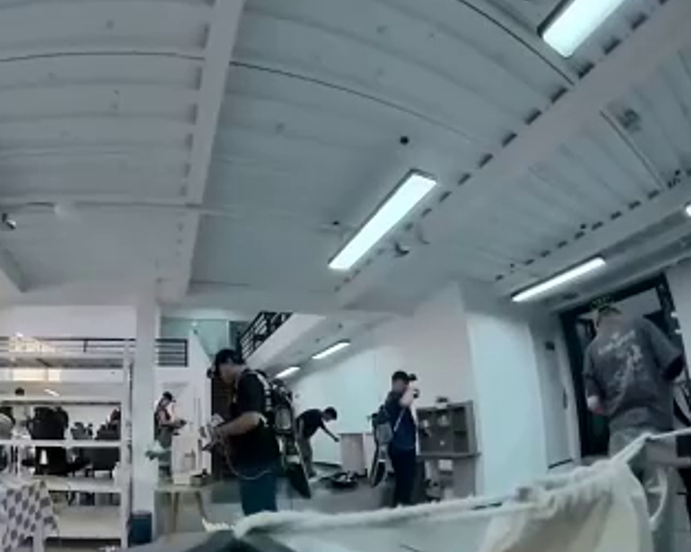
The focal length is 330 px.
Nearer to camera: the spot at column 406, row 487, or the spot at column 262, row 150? spot at column 262, row 150
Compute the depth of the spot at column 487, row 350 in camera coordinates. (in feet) 14.1
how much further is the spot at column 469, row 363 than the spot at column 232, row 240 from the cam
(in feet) 3.4
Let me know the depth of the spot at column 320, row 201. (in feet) 9.3
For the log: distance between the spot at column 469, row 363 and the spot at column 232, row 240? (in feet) 10.2
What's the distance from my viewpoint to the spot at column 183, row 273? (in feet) 10.2
